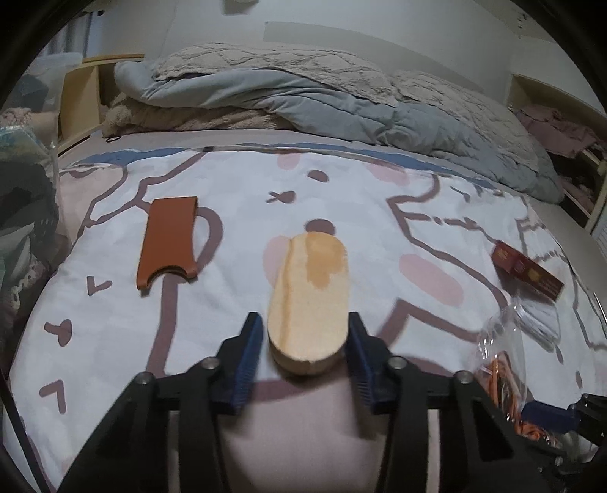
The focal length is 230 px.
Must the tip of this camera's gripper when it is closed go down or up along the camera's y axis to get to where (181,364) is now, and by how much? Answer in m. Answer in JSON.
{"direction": "down", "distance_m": 0.019}

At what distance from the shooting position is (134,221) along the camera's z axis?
0.18m

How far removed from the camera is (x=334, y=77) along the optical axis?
0.45 m

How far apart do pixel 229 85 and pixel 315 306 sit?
0.55 meters

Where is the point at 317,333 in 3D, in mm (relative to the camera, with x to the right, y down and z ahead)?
(8, 34, 103)

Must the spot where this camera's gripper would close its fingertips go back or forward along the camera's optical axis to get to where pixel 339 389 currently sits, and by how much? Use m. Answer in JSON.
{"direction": "back", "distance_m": 0.031}

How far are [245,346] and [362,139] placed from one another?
55.4cm

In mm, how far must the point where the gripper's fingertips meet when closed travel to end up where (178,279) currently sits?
86

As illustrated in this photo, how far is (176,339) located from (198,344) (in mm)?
14

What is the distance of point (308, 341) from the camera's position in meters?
0.10

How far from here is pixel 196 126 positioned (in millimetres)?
479

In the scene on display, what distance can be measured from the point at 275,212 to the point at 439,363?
0.17 metres

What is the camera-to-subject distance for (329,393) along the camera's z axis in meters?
0.10

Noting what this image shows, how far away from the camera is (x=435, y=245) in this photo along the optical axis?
0.20 metres

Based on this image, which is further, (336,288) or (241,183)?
(241,183)

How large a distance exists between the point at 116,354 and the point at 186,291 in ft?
0.21

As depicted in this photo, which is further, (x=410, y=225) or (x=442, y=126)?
(x=442, y=126)

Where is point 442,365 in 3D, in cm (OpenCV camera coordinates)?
(8.3, 6.2, 10.9)

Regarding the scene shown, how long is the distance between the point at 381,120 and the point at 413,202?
368 millimetres

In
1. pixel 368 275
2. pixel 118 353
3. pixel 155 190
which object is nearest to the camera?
pixel 118 353

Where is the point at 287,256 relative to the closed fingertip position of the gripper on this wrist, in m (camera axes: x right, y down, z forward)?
(-0.008, -0.037, 0.007)

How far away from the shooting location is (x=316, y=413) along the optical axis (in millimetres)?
90

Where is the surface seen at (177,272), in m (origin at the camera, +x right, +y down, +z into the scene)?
(-0.086, 0.009, 0.146)

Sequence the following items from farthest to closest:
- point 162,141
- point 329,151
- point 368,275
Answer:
point 162,141 → point 329,151 → point 368,275

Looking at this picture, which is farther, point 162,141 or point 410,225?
point 162,141

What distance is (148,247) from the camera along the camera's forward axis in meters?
0.15

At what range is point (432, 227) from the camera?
0.22m
